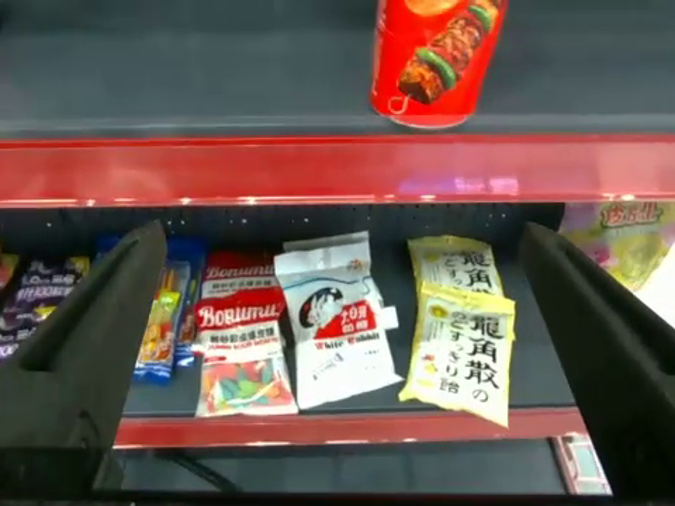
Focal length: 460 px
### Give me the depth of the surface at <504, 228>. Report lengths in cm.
77.6

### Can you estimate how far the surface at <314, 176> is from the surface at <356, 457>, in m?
0.785

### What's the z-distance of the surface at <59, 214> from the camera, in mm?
690

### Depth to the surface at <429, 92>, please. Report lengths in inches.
10.3

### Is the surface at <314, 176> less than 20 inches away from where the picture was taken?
yes

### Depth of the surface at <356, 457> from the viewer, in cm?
92.0

